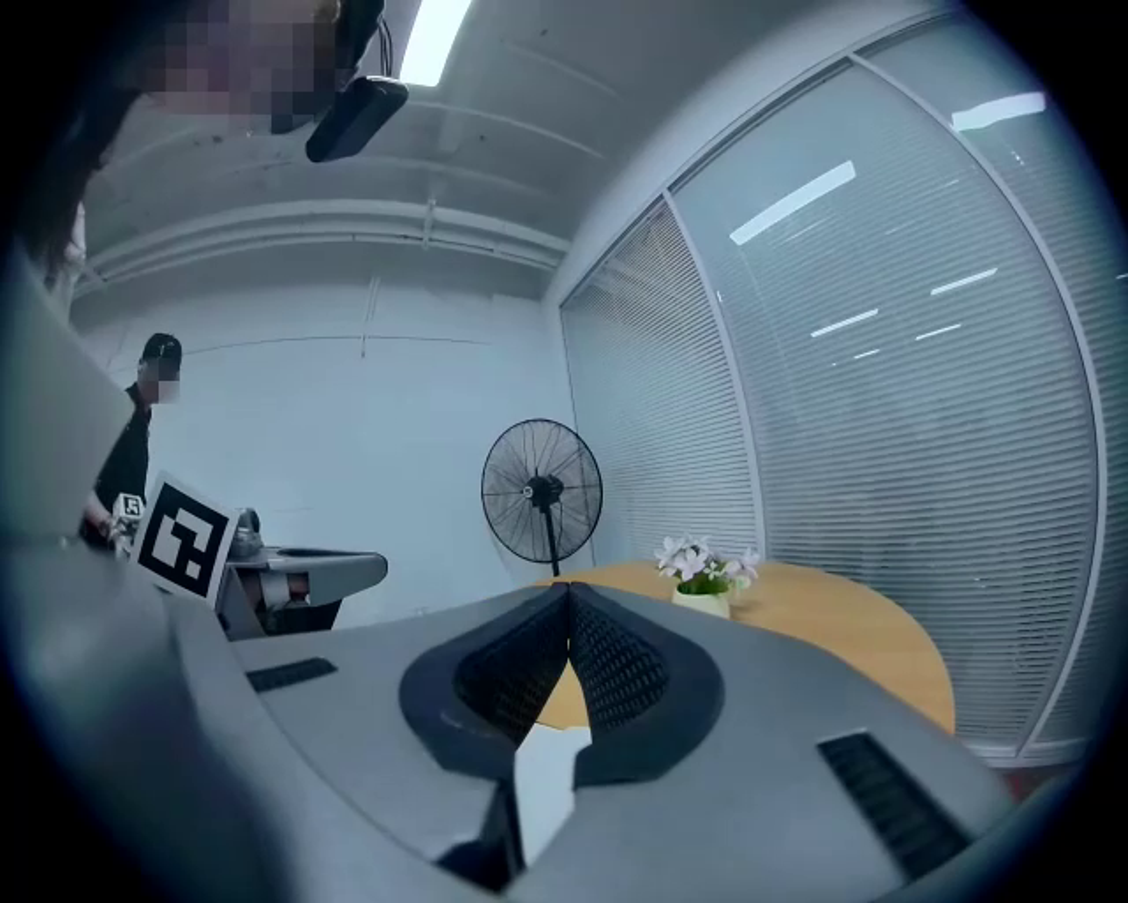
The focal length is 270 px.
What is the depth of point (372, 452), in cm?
137.9
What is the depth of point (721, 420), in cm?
91.6
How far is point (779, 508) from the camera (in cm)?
73.9
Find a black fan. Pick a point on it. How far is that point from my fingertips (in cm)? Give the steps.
Where the fingertips would meet: at (552, 577), depth ≈ 10.7 cm
Black fan: at (541, 484), depth ≈ 142.7 cm
Ahead = object depth − fingertip depth = 142.7 − 10.7 = 132.0 cm
Right of the fingertips ≈ -13.7 cm
Down from the fingertips ≈ 12.2 cm
Straight-line distance = √(ahead² + right² + down²) = √(132.0² + (-13.7)² + 12.2²) = 133.3 cm
